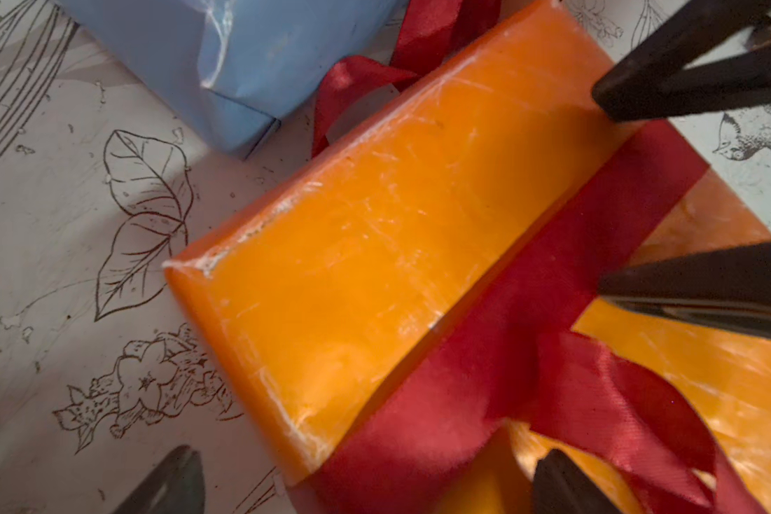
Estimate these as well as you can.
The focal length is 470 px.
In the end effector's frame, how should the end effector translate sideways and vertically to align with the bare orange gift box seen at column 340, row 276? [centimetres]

It's 0.7 cm to the left and 3.0 cm up.

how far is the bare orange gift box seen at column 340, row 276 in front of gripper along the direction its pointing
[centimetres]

2.2 cm or so.

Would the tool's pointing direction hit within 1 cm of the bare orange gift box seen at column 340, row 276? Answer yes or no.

No.

